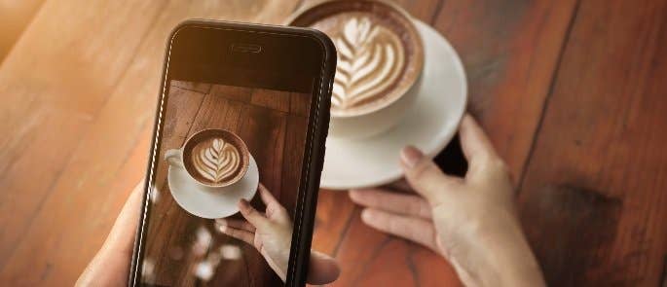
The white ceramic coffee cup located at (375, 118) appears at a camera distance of 58.6cm.
